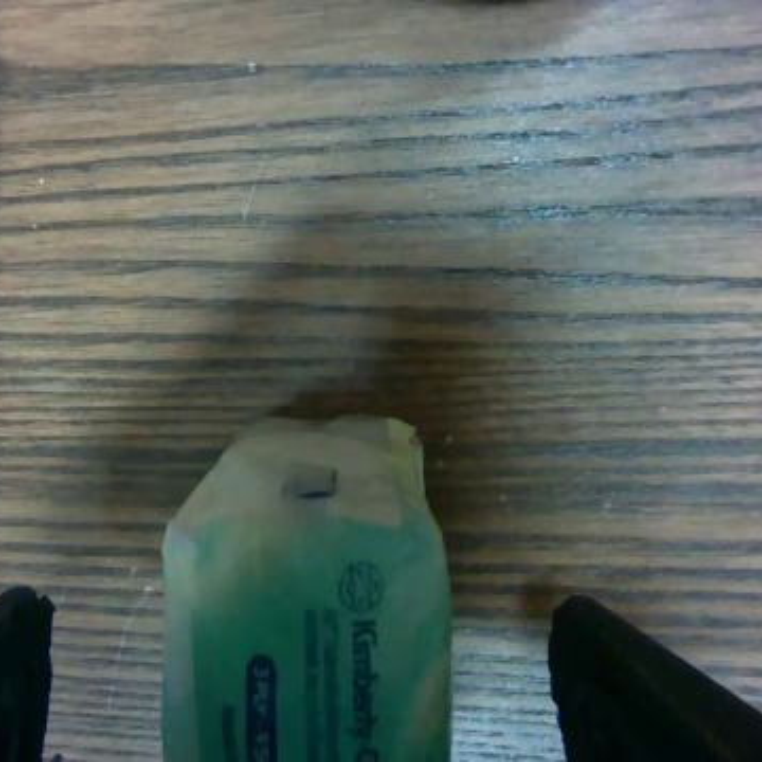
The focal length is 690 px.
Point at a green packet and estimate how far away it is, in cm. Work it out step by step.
Location: (307, 585)
Edges: (166, 589), (447, 589)
Apparent span = 447 - 166 = 281 px
Actual span: about 2.6 cm
Depth = focal length * actual span / apparent span = 690 * 2.6 / 281 = 6.4 cm
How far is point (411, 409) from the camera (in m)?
0.107
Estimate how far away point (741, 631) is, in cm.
10.3
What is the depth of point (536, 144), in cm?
10.0
